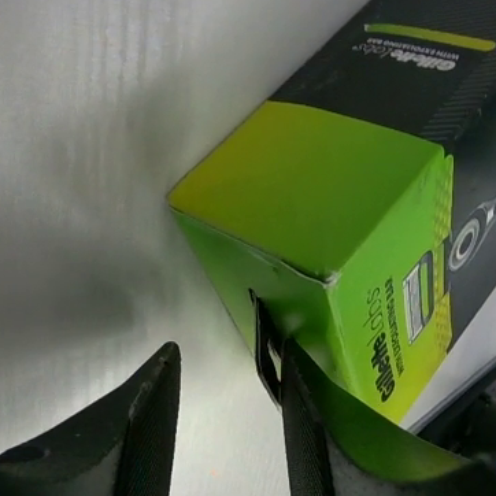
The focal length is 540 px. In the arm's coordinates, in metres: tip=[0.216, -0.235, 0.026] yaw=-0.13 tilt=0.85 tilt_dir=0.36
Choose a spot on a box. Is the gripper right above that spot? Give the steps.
Box: pixel (377, 195)
Going straight down, the gripper lands at: (175, 323)
Gap right in the picture ≈ 0.018 m
Gap up in the picture ≈ 0.049 m
Picture right, in the arm's axes = (cos(yaw), sin(yaw)) = (cos(-0.13), sin(-0.13)) = (0.992, -0.130)
Picture up, in the arm's axes = (-sin(yaw), cos(yaw)) = (0.130, 0.992)
Move = gap right × picture right + gap up × picture up = 0.018 × (0.992, -0.130) + 0.049 × (0.130, 0.992) = (0.024, 0.046) m
Target = tip + move = (0.216, -0.235) + (0.024, 0.046) = (0.240, -0.189) m
Distance to move = √(0.024² + 0.046²) = 0.052 m
Lined up (within 0.02 m)? 0.052 ≥ 0.02, so no
